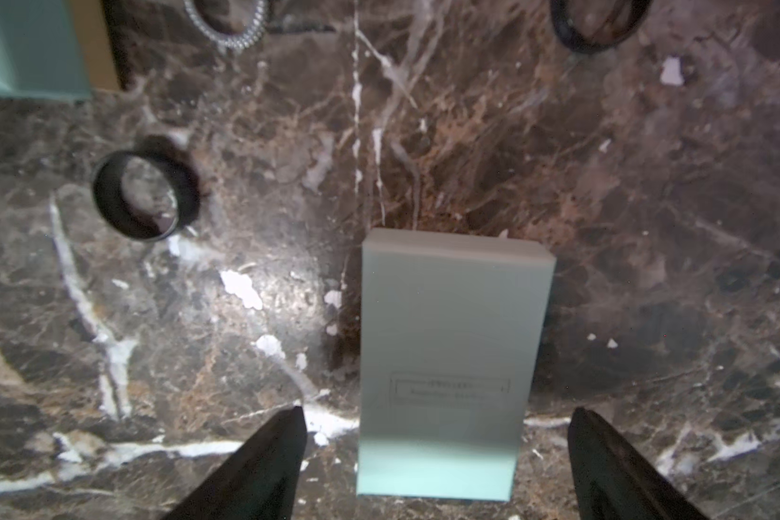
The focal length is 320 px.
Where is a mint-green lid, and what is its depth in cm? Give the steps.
Pixel: (451, 346)
Endpoints: (360, 361), (533, 369)
Apparent size = √((533 − 360)² + (369 − 361)²) = 173 px
Real size ≈ 5.0 cm
Depth = focal length × real size ÷ apparent size = 320 × 5.0 ÷ 173 = 9.2 cm
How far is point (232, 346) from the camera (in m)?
0.106
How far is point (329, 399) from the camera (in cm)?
11.3
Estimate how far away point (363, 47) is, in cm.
8.4
